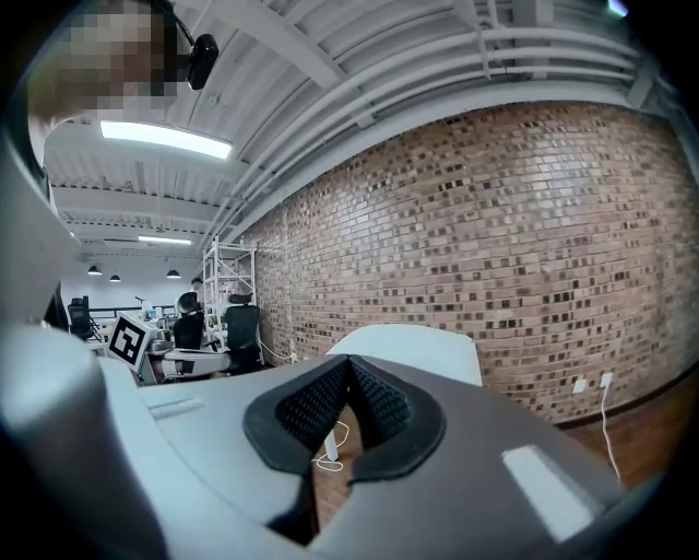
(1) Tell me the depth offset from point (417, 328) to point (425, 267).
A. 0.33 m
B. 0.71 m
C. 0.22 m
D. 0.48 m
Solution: A
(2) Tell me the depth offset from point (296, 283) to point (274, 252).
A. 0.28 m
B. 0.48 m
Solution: A
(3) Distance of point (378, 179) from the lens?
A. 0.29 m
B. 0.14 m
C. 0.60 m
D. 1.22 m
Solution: D
